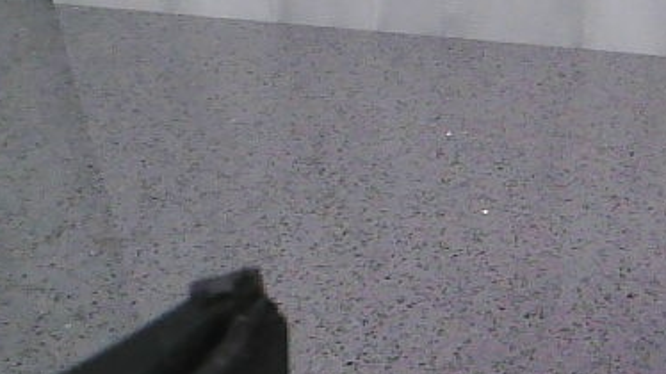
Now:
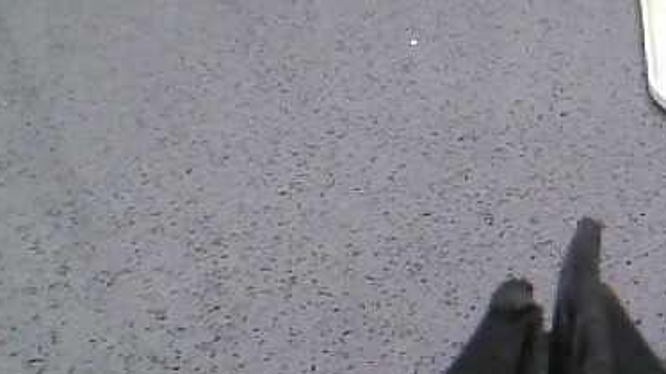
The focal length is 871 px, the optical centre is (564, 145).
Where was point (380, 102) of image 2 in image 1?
[449, 272]
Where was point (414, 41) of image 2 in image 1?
[485, 211]
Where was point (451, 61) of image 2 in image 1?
[521, 234]
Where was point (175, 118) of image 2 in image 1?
hidden
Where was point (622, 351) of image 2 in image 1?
on the gripper
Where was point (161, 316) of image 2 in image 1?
out of view
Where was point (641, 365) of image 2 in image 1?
on the gripper
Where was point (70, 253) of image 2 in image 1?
out of view
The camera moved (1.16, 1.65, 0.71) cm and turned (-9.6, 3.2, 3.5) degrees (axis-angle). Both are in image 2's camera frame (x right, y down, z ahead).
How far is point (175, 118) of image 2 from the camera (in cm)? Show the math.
In image 1: hidden, so can't triangulate
Depth by eye: about 44.6 cm
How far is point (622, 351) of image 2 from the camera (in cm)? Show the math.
In image 1: it moves with the camera, so can't triangulate
Depth by eye: about 9.8 cm
